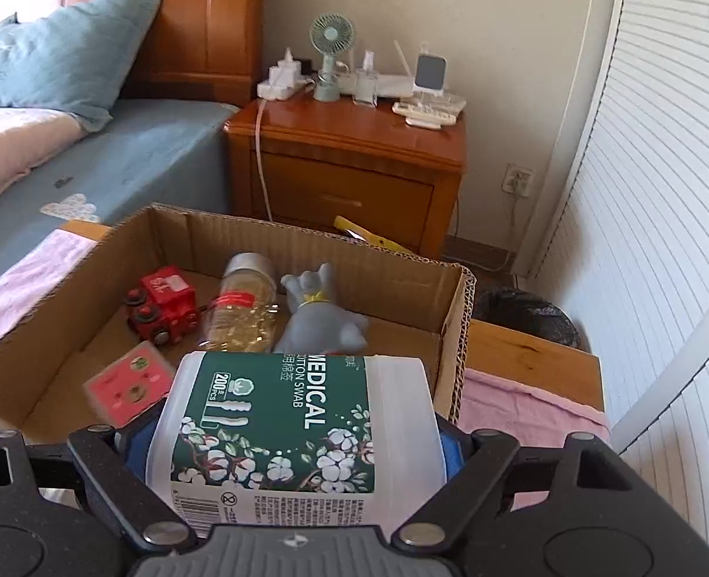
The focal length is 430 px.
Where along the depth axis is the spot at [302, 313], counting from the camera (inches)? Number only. 10.6
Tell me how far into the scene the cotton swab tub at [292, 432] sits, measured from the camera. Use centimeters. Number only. 10.3
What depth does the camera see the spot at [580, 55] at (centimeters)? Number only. 88.6
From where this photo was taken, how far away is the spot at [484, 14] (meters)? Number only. 0.899
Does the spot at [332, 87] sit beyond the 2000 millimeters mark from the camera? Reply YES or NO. NO
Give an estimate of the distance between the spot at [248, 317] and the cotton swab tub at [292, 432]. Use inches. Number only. 6.6
